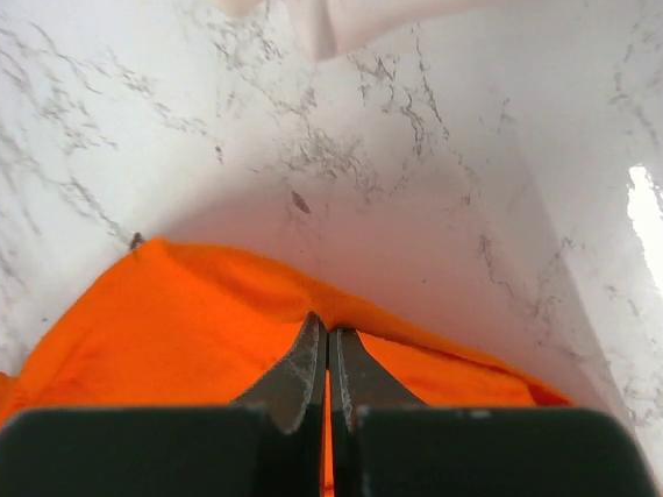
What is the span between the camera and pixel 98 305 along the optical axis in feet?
1.073

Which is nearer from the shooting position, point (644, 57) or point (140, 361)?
point (644, 57)

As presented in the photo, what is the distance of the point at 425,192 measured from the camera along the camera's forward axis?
198 millimetres

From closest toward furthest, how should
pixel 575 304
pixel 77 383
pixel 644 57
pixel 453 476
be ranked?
1. pixel 453 476
2. pixel 644 57
3. pixel 575 304
4. pixel 77 383

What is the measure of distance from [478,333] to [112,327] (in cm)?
25.9

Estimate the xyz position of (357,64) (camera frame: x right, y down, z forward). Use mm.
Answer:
(11, -79, 198)

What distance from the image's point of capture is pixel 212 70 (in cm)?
23.4

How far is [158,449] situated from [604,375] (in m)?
0.198

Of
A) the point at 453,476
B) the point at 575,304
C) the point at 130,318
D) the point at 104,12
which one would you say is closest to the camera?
the point at 453,476

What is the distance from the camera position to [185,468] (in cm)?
3.1

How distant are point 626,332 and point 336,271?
128 mm

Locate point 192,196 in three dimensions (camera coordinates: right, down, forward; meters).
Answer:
(-0.080, -0.030, 0.264)

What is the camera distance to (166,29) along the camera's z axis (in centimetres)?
24.1

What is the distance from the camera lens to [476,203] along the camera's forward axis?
7.44 inches

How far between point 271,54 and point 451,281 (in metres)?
0.135

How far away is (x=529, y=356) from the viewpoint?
19.5 cm

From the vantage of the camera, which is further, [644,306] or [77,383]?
[77,383]

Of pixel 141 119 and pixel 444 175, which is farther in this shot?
pixel 141 119

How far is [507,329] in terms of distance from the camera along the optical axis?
19.6 cm

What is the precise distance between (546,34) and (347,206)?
10.6 cm

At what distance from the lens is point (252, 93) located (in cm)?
22.7

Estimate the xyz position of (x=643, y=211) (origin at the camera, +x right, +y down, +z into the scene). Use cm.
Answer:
(11.2, -1.3, 16.1)
